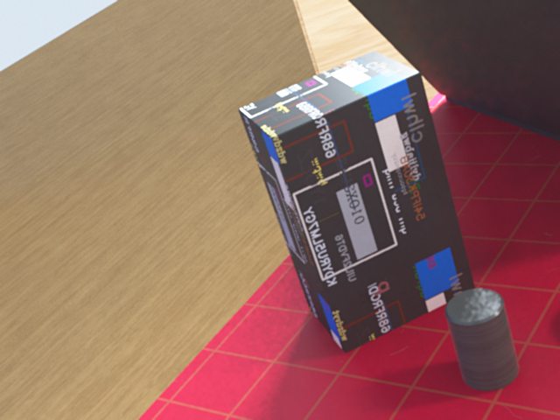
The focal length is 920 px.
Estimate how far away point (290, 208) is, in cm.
58.1
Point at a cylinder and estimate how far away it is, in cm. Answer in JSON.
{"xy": [482, 339], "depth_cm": 52.5}
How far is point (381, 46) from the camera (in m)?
1.924
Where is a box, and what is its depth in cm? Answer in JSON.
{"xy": [361, 196], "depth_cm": 57.8}
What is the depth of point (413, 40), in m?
0.814
